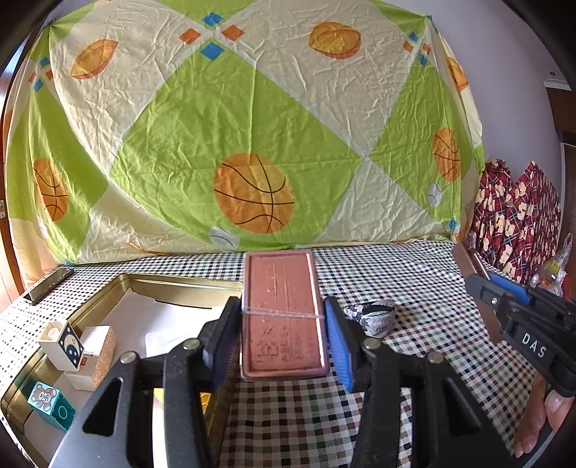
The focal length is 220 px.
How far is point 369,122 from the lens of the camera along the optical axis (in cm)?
39.9

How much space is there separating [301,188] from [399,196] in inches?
9.96

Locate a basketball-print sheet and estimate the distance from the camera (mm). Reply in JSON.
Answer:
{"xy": [252, 144], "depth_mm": 373}

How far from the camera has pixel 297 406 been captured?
0.492ft

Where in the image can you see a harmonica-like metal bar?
(49,284)

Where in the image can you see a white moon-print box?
(61, 346)

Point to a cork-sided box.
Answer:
[95, 355]

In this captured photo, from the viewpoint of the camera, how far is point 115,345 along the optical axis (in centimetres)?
17.7

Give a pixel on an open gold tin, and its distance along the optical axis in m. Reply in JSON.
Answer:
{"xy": [173, 283], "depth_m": 0.266}

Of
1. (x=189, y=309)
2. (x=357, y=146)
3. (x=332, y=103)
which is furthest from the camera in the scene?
(x=357, y=146)

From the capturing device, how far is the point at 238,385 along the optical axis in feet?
0.562

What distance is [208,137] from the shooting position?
35.0 cm

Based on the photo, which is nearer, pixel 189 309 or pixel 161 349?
pixel 161 349

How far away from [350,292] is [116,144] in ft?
1.679

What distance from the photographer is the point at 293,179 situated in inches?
16.20

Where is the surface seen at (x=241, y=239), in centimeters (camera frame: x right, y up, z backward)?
(-8.2, 1.3, -44.9)

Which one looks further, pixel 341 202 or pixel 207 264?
pixel 341 202

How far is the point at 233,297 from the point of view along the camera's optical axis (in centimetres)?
11.2

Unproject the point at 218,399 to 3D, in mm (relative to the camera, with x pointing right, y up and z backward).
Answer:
(-44, -105, -121)

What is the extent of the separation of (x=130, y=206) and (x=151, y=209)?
0.054 meters

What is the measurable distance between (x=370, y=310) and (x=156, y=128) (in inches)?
17.88

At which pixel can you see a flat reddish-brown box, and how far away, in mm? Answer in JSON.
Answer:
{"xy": [284, 313], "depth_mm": 107}

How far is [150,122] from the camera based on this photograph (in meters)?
0.313
